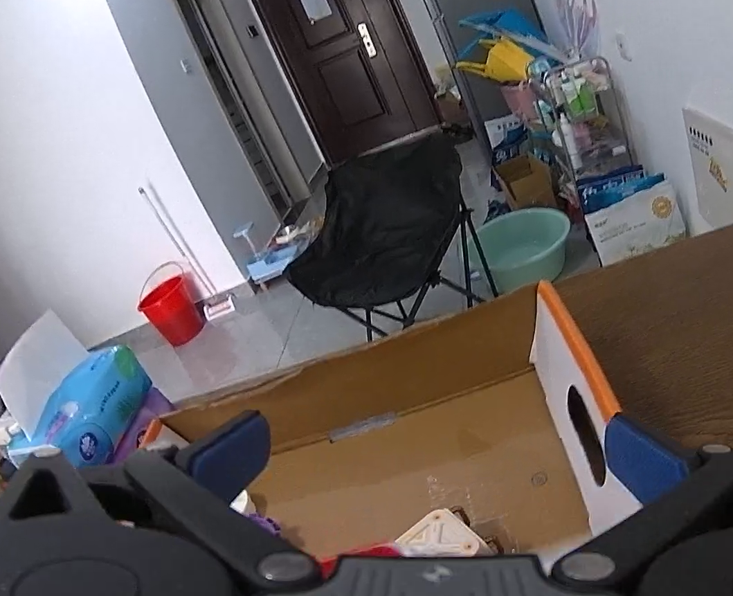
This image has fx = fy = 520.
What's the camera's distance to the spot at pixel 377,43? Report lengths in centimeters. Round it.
approx. 408 centimeters
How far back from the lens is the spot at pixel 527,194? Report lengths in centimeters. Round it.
approx. 197 centimeters
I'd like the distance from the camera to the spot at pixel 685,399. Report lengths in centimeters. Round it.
approx. 27 centimeters
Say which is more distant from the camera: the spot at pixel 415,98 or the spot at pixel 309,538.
the spot at pixel 415,98
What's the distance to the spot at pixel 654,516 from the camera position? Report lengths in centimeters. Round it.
approx. 6 centimeters
